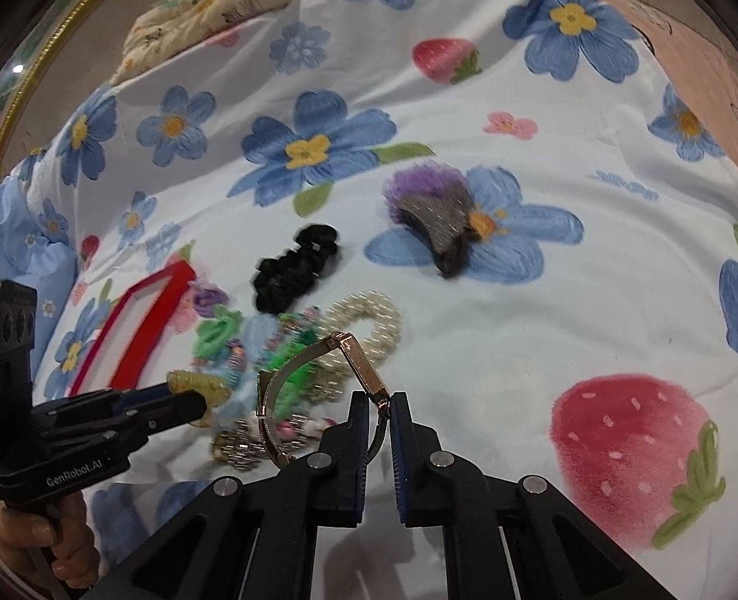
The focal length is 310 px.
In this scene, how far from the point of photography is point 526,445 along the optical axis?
4.58 inches

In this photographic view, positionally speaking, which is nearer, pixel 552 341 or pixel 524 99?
pixel 552 341

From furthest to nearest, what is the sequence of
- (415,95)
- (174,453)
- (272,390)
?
(415,95) → (174,453) → (272,390)

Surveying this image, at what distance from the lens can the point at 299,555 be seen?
44 mm

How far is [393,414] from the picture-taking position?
10.4cm

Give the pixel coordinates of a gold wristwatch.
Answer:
(354, 360)

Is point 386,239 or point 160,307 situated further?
point 160,307

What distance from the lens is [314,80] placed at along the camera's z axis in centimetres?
42.9

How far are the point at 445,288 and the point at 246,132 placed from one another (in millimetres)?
484

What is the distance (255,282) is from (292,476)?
21.7cm

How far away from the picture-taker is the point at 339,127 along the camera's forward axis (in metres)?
0.449

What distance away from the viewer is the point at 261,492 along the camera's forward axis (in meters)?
0.065

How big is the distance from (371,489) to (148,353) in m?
0.290

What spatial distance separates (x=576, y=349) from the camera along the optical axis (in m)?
0.145

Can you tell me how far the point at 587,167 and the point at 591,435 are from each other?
0.325 m

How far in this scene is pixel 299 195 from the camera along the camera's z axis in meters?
0.358

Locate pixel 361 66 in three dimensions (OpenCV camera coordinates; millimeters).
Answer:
(-15, -403, 415)

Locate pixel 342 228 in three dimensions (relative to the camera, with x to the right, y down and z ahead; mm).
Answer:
(-26, -71, 298)
